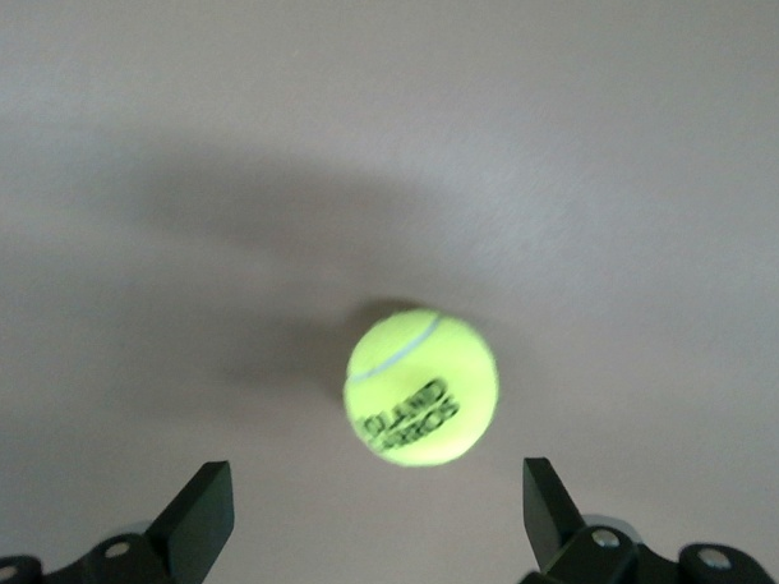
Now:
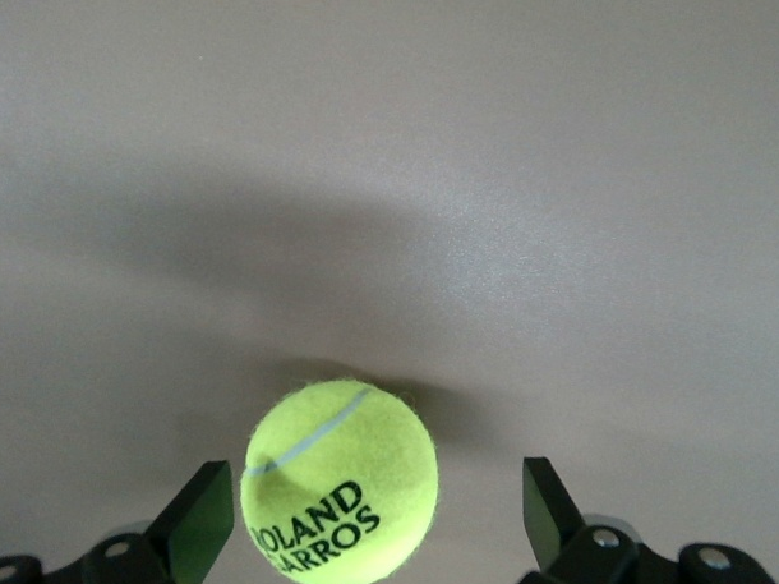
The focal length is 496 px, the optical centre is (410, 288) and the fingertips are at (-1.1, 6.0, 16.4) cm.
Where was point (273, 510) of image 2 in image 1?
[377, 403]
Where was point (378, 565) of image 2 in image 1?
[450, 449]
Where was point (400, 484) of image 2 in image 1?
[471, 385]
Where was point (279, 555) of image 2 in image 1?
[379, 438]
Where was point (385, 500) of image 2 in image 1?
[460, 395]
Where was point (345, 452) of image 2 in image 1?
[431, 360]
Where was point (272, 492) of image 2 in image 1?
[376, 390]
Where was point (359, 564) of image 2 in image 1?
[437, 446]
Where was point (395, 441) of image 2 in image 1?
[466, 354]
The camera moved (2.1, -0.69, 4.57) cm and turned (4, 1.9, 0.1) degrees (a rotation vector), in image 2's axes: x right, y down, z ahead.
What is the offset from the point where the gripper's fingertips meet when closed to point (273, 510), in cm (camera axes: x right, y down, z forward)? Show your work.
In image 1: (377, 403)
Lens distortion: small
Corrected for the turn = (377, 403) rotated by (-4, -1.9, -0.1) degrees = (360, 441)
Disparity in x = 360 - 273 = 87 px
Pixels from centre = 360 - 410 = -50 px
Depth = (focal length × move right - pixels from centre × move ahead) / disparity = (496 × 2.1 - (-50) × 4.57) / 87 = (1041.6 - (-228.5)) / 87 = 1270.1 / 87 = 14.6 cm
Right of the camera = (x - centre x) × depth / focal length = (273 - 410) × 14.6 / 496 = -4.0 cm
Down from the camera = (y - centre y) × depth / focal length = (510 - 288) × 14.6 / 496 = 6.5 cm
Offset = (right, down, depth) - fingertips = (-4.0, 6.5, 14.6) - (-1.1, 6.0, 16.4) = (-2.9, 0.5, -1.8) cm
If I closed now, would that point be between the fingertips? maybe
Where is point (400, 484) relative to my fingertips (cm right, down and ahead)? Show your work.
In image 1: (471, 385)
Lens distortion: small
Corrected for the turn = (471, 385) rotated by (-4, -1.9, -0.1) degrees = (455, 421)
Disparity in y = 421 - 484 = -63 px
Pixels from centre = 421 - 288 = 133 px
Depth = (focal length × move down - pixels from centre × move ahead) / disparity = (496 × (-0.69) - 133 × 4.57) / (-63) = (-342.24 - 607.81) / (-63) = -950.05 / (-63) = 15.1 cm
Right of the camera = (x - centre x) × depth / focal length = (400 - 410) × 15.1 / 496 = -0.3 cm
Down from the camera = (y - centre y) × depth / focal length = (484 - 288) × 15.1 / 496 = 6.0 cm
Offset = (right, down, depth) - fingertips = (-0.3, 6.0, 15.1) - (-1.1, 6.0, 16.4) = (0.8, 0.0, -1.3) cm
If I closed now, would that point be between the fingertips? yes
